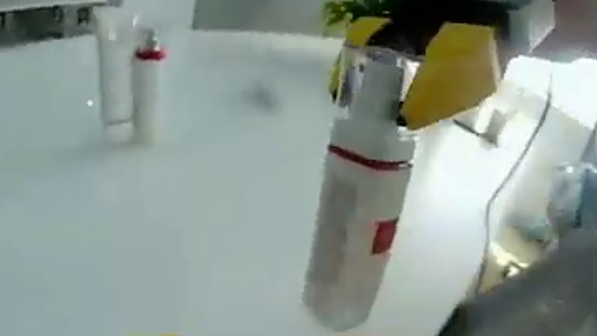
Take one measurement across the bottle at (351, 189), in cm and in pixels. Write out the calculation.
Actual size ~ 3.3 cm
Edge pixels: (321, 183), (402, 201)
Size in pixels = sqrt((402 - 321)**2 + (201 - 183)**2) = 83 px
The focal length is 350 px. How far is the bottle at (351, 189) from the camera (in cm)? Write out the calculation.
Depth = focal length * actual size / size in pixels = 350 * 3.3 / 83 = 13.9 cm
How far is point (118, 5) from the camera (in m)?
2.279
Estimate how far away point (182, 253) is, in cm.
31.7
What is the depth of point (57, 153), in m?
0.411
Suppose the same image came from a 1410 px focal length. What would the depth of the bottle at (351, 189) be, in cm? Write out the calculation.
Depth = focal length * actual size / size in pixels = 1410 * 3.3 / 83 = 56.1 cm
